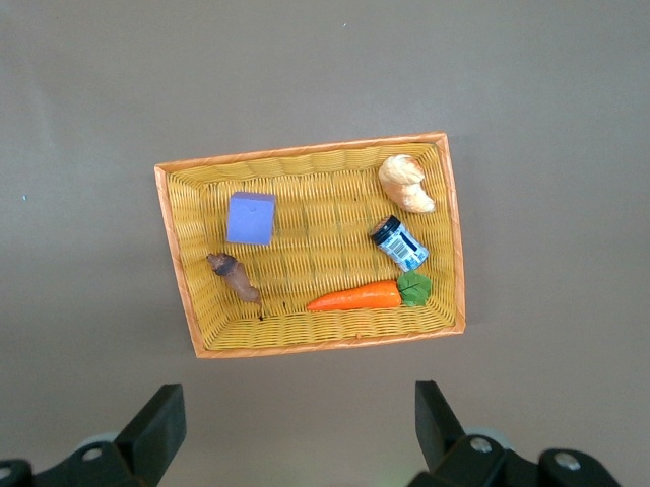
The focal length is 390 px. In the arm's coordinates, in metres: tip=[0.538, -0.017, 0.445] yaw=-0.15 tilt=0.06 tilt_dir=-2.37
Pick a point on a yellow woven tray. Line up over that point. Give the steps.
Yellow woven tray: at (321, 253)
Where the gripper would land: (327, 237)
Offset right in the picture ~ -0.010 m
Offset up in the picture ~ -0.025 m
Picture right, in the arm's axes = (cos(yaw), sin(yaw)) = (cos(-0.15), sin(-0.15)) = (0.989, -0.149)
Picture up, in the arm's axes = (-sin(yaw), cos(yaw)) = (0.149, 0.989)
Move = offset right * picture right + offset up * picture up = -0.010 * (0.989, -0.149) + (-0.025) * (0.149, 0.989) = (-0.014, -0.023) m
Goal = tip + move = (0.538, -0.017) + (-0.014, -0.023) = (0.524, -0.040) m
Distance to move = sqrt((-0.014)**2 + (-0.023)**2) = 0.027 m
Already lined up (within 0.02 m)? 0.027 >= 0.02, so no
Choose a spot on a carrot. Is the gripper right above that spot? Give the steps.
Carrot: at (376, 294)
Where the gripper would land: (327, 237)
Offset right in the picture ~ 0.071 m
Offset up in the picture ~ -0.082 m
Picture right, in the arm's axes = (cos(yaw), sin(yaw)) = (cos(-0.15), sin(-0.15)) = (0.989, -0.149)
Picture up, in the arm's axes = (-sin(yaw), cos(yaw)) = (0.149, 0.989)
Move = offset right * picture right + offset up * picture up = 0.071 * (0.989, -0.149) + (-0.082) * (0.149, 0.989) = (0.058, -0.092) m
Goal = tip + move = (0.538, -0.017) + (0.058, -0.092) = (0.596, -0.109) m
Distance to move = sqrt(0.058**2 + (-0.092)**2) = 0.109 m
Lined up (within 0.02 m)? 0.109 >= 0.02, so no
